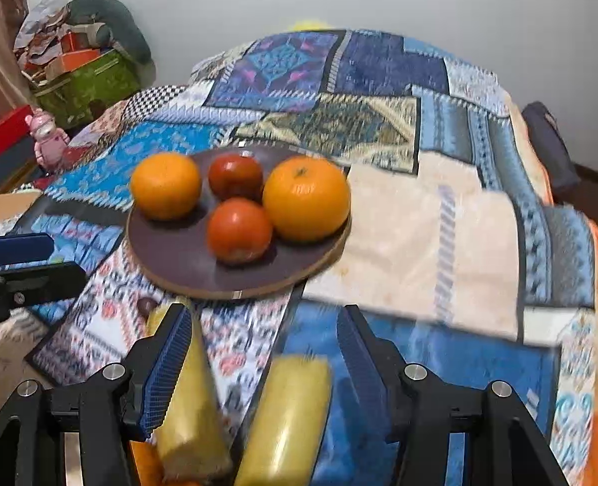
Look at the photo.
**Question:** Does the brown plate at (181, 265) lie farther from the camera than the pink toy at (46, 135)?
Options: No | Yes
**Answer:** No

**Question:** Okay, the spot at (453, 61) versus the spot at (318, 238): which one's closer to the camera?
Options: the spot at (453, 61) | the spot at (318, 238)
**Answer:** the spot at (318, 238)

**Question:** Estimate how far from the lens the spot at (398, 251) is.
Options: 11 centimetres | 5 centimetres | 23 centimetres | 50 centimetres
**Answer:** 23 centimetres

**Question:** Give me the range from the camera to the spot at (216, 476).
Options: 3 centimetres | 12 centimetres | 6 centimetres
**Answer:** 12 centimetres

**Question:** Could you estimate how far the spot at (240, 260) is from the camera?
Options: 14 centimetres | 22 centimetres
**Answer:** 22 centimetres

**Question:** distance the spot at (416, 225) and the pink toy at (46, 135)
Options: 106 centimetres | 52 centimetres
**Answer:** 106 centimetres

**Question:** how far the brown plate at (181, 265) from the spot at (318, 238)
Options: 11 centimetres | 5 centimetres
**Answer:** 11 centimetres

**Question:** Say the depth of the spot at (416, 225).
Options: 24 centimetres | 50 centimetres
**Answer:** 24 centimetres

